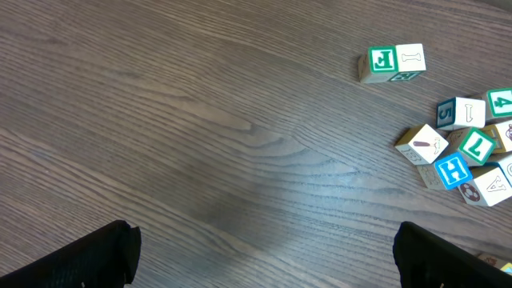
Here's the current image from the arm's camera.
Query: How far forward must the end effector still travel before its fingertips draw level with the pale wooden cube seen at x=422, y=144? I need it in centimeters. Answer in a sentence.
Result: To be level with the pale wooden cube seen at x=422, y=144, the gripper must still advance 16.8 centimetres.
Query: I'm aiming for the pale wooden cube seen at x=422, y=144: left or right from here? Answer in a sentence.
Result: Measured against the claw, the pale wooden cube seen at x=422, y=144 lies right.
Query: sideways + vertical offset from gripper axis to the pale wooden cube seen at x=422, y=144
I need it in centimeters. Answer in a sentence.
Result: The alignment correction needed for the pale wooden cube seen at x=422, y=144 in the gripper's own frame is 17.0 centimetres to the right and 4.4 centimetres down.
